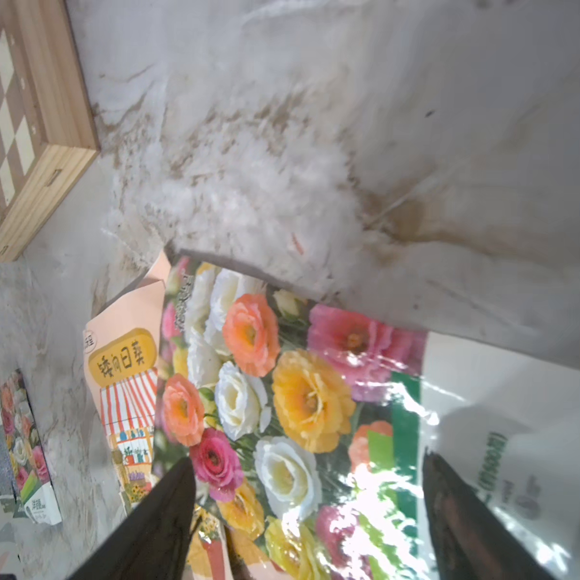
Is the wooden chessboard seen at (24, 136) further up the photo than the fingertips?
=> Yes.
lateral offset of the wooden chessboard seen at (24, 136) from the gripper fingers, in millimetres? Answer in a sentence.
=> Laterally, the wooden chessboard seen at (24, 136) lies away from the gripper tips by 175 mm to the left.
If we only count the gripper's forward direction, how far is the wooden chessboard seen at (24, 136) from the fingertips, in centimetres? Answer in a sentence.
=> To be level with the wooden chessboard seen at (24, 136), the gripper must still advance 15 cm.
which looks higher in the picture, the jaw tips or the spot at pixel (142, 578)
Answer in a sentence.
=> In the picture, the jaw tips appear higher than the spot at pixel (142, 578).
